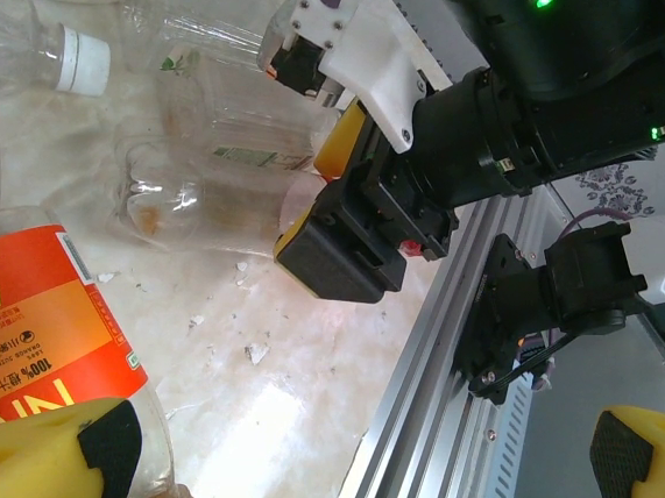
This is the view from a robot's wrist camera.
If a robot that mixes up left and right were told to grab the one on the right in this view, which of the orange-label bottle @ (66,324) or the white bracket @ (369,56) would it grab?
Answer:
The orange-label bottle.
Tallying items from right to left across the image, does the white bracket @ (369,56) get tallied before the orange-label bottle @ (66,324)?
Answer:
Yes.
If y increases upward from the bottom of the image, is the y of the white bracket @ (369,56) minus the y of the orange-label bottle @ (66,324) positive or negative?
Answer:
Positive.
